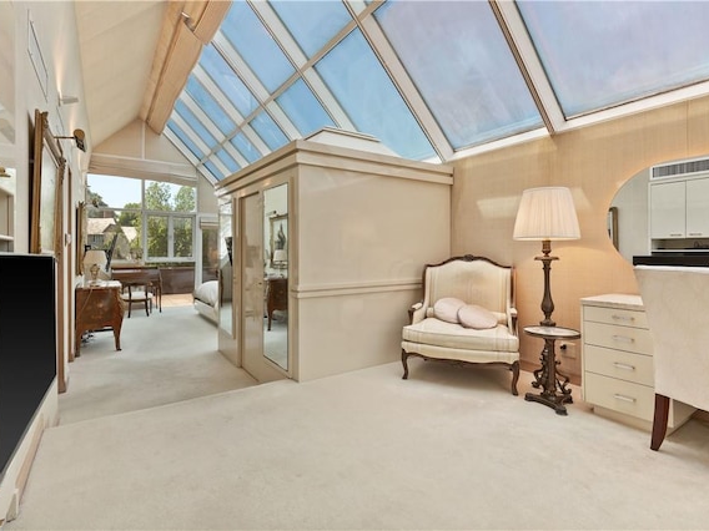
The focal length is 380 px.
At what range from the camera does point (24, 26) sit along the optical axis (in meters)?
1.87

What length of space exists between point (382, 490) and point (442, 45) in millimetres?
3364

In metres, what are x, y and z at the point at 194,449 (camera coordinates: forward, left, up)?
(2.00, 0.87, -0.99)

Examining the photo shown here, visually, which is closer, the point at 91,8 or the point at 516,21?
the point at 516,21

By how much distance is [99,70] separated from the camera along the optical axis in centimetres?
456

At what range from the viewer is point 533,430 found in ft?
7.44

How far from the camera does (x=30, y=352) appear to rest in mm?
1254

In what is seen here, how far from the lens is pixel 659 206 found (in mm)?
2664

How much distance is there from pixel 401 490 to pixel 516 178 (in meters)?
2.88

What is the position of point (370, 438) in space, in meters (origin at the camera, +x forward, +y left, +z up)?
(2.14, -0.09, -0.98)

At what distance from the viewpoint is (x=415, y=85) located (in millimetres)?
3700

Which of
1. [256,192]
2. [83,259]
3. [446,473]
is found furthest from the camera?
[83,259]

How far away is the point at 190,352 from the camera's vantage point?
4591mm

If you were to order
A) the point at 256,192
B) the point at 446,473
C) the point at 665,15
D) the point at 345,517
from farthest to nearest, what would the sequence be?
1. the point at 256,192
2. the point at 665,15
3. the point at 446,473
4. the point at 345,517

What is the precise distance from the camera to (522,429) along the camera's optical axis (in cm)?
228

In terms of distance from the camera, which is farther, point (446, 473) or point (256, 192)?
point (256, 192)

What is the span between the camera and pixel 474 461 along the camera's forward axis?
75.2 inches

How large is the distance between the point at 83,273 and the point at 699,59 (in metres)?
6.89

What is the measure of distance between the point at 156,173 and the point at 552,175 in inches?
338

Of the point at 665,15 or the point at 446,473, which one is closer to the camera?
the point at 446,473

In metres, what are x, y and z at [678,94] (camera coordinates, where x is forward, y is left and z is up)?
(2.59, -2.17, 1.15)

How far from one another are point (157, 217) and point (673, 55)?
9.53 m

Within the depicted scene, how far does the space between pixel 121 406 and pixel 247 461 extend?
1.68m
